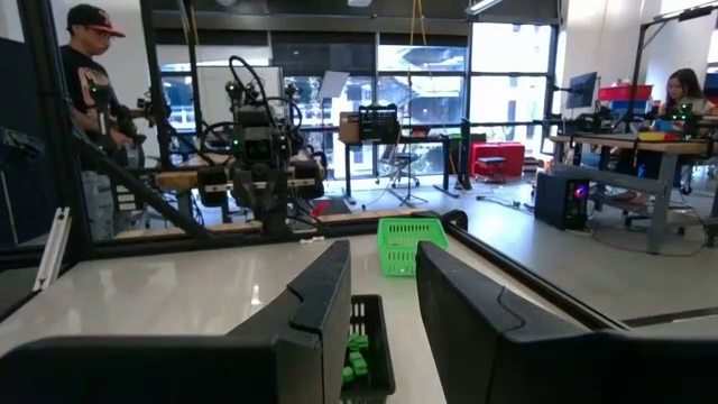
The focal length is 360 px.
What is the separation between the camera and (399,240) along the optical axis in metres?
0.700

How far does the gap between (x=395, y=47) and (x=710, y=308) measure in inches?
149.43

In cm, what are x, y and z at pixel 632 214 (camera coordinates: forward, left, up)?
(328.9, -250.5, -14.2)

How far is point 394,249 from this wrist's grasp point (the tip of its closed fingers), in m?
0.467

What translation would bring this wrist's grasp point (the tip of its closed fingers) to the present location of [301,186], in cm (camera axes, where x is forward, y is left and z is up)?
(49.3, 10.2, 3.9)

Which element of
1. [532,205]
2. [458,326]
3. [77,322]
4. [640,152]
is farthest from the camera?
[532,205]

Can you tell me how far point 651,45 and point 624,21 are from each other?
1.421 feet

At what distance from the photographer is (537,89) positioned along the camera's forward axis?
4812 mm

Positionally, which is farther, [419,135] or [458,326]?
[419,135]

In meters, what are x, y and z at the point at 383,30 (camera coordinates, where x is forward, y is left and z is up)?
(4.420, -0.318, 2.044)

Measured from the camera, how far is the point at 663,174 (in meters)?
2.754

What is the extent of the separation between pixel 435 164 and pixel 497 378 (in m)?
4.850

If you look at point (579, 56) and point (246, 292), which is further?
point (579, 56)

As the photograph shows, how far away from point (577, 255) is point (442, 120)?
97.39 inches

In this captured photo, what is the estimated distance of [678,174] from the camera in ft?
9.376

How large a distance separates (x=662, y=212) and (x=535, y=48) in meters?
2.820

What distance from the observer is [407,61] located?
452.2 centimetres

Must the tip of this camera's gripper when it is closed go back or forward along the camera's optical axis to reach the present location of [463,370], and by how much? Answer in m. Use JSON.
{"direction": "back", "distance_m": 0.035}

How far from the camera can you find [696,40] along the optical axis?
10.934ft

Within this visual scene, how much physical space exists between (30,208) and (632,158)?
203.56 inches

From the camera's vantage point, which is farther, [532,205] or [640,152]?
[532,205]

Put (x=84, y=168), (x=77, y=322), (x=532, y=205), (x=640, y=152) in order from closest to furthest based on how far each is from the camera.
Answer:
(x=77, y=322)
(x=84, y=168)
(x=640, y=152)
(x=532, y=205)

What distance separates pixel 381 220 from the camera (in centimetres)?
69.4

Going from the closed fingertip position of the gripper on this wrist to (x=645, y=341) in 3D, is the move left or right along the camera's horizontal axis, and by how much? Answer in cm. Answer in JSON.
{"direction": "right", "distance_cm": 1.9}

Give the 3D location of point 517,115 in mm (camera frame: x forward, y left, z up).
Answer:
(4822, -2132, 1117)

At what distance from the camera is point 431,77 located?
4577mm

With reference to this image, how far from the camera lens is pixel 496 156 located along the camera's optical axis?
15.829 ft
